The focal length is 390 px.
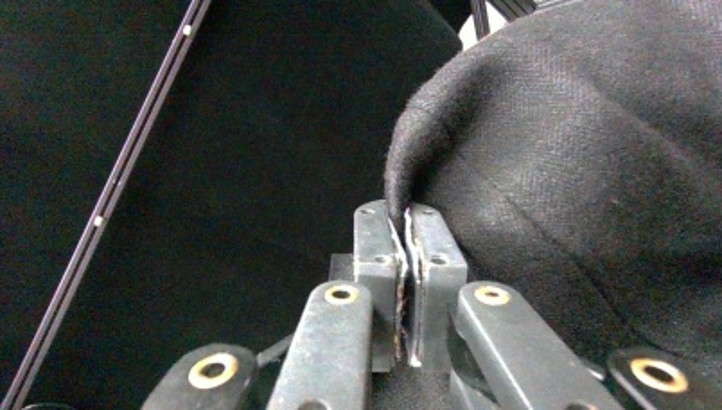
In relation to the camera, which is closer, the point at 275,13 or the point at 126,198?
the point at 126,198

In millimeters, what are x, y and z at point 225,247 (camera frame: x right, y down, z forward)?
(-415, 129, 1191)

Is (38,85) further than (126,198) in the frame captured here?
No

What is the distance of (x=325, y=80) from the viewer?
1.261 metres

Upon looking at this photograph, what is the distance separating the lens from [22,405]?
3.277ft

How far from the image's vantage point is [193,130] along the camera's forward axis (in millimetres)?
1087

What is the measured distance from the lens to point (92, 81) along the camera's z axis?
3.096ft

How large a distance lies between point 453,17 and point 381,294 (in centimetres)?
174.3

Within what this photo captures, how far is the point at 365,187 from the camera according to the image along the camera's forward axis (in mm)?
1406

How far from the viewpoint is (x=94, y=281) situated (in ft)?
3.374

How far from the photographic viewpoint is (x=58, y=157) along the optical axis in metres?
0.936

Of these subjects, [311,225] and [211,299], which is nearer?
[211,299]

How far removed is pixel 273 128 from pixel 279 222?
296mm

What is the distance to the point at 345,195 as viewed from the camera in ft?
4.496

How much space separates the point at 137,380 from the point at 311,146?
876 mm

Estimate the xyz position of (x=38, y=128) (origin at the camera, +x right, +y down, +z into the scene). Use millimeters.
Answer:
(-757, -179, 909)

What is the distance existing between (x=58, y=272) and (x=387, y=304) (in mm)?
1188

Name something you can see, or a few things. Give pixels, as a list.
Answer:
- cloth [589, 173]
